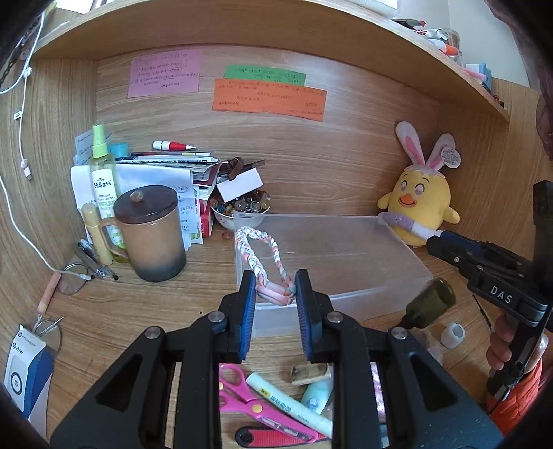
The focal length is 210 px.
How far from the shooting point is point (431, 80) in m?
0.25

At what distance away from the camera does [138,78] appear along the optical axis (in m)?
0.26

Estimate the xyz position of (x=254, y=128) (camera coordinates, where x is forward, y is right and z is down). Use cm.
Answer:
(36.7, -4.0, -17.7)

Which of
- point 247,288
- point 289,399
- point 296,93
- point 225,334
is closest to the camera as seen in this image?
point 225,334

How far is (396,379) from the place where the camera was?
45 millimetres

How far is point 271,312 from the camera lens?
0.606 ft

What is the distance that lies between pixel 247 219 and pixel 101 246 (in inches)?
9.26

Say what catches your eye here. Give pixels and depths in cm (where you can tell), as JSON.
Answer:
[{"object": "clear rectangular plastic box", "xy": [397, 262]}, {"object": "brown lidded ceramic mug", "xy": [151, 235], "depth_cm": 22.0}]

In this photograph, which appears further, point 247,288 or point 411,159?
point 411,159

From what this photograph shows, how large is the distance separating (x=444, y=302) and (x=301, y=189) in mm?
349

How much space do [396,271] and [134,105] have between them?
1.835ft

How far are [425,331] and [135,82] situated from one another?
0.65 metres

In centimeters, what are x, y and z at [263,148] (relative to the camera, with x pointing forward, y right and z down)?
(39.0, -2.4, -14.3)

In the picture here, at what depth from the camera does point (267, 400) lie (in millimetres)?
148

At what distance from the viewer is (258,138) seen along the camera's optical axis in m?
0.38

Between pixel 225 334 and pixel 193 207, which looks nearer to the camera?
pixel 225 334

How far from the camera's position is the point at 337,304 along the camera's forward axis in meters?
0.20

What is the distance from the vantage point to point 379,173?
1.488 ft
